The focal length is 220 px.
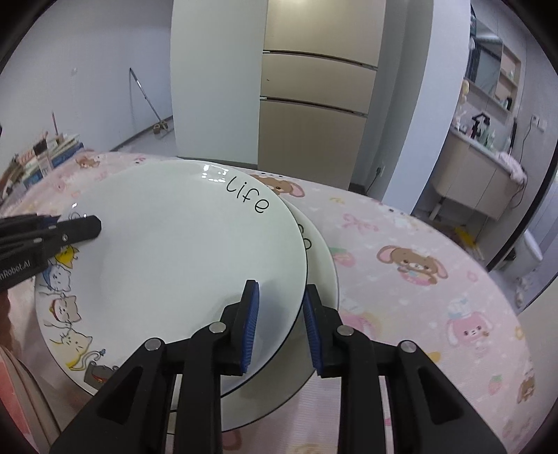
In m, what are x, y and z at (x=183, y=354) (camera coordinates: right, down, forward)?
(-0.037, 0.047, 0.068)

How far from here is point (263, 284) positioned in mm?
146

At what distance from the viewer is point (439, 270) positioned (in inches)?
7.79

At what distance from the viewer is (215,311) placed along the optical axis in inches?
5.45

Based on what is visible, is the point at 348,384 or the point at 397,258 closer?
the point at 348,384

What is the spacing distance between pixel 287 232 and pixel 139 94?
130.20 inches

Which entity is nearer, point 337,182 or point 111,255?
point 111,255

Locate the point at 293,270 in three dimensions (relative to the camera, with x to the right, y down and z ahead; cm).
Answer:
(1.0, 2.4, 13.6)

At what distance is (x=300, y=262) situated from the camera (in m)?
0.134

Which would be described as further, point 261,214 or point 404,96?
point 404,96

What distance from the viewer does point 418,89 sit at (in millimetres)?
727

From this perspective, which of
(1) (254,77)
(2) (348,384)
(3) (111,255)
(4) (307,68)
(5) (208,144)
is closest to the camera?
(2) (348,384)

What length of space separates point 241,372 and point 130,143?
3.232m

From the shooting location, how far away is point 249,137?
159.1cm

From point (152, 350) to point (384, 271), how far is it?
0.200m

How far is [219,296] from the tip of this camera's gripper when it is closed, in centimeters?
4.8

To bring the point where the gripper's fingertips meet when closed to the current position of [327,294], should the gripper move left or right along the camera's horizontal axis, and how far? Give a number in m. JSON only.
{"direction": "right", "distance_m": 0.029}

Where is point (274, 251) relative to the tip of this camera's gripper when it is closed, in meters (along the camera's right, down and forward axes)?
(-0.003, -0.023, 0.028)

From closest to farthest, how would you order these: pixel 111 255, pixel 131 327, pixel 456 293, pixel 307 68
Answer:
1. pixel 131 327
2. pixel 111 255
3. pixel 456 293
4. pixel 307 68

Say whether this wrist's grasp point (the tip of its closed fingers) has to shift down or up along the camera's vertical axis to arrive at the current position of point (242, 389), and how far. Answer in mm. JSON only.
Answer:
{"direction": "down", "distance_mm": 36}

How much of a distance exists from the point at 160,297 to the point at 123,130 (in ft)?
10.198

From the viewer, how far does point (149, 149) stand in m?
2.067

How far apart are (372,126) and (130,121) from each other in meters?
2.925

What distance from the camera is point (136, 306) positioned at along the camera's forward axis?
12.8cm

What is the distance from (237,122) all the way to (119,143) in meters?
1.921

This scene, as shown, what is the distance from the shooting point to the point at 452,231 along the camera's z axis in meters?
1.461

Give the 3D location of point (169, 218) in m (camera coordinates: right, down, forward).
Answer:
(-0.102, -0.014, 0.183)
